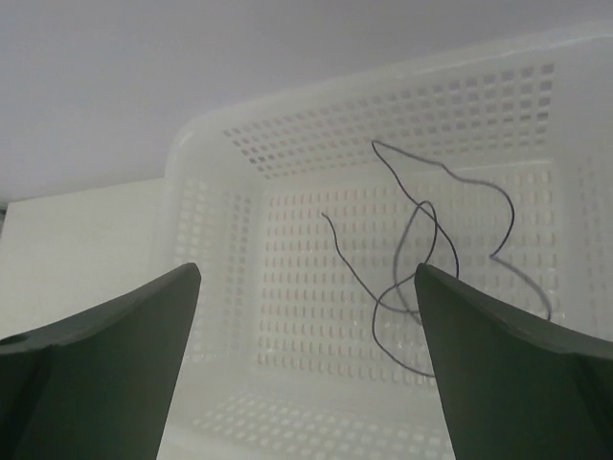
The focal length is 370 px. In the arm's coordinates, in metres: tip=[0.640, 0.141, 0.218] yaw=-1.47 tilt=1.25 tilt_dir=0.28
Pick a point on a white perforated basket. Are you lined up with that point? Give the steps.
White perforated basket: at (285, 379)
Spot straight below the gripper: (419, 316)
Offset right in the image: about -0.130 m
Offset up in the image: about -0.054 m
Image right, in the arm's axes = (cos(yaw), sin(yaw)) = (cos(-1.47), sin(-1.47)) = (0.101, -0.995)
Image up, in the arm's axes = (-sin(yaw), cos(yaw)) = (0.995, 0.101)
Move = offset right * image right + offset up * image up = -0.130 * (0.101, -0.995) + (-0.054) * (0.995, 0.101) = (-0.067, 0.124) m
New position = tip + move = (0.640, 0.141) + (-0.067, 0.124) = (0.573, 0.265) m
Distance to move = sqrt((-0.067)^2 + 0.124^2) = 0.141 m
Lined up (within 0.02 m)? 0.141 >= 0.02, so no
